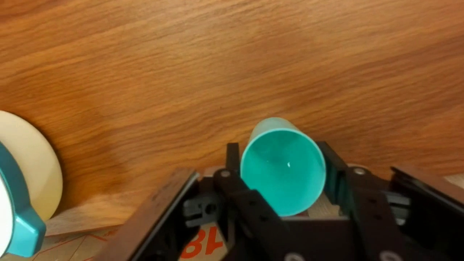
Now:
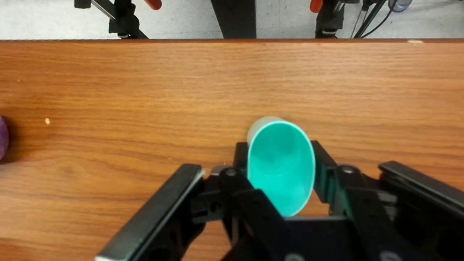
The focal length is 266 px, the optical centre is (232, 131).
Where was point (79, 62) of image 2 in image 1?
out of view
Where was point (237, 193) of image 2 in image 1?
on the gripper
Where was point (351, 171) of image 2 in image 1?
on the gripper
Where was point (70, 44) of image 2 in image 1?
out of view
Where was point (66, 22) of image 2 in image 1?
out of view
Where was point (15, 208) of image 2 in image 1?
[31, 32]
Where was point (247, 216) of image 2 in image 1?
on the gripper
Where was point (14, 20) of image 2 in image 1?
out of view
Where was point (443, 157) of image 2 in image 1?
out of view
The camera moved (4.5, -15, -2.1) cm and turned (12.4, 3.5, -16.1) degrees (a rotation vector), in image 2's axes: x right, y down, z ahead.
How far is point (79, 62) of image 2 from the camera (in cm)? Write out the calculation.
Same point in image 1: out of view, so can't triangulate
Depth ≈ 24.6 cm
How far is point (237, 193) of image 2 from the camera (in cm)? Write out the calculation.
Same point in image 1: it moves with the camera, so can't triangulate
Depth ≈ 10.4 cm
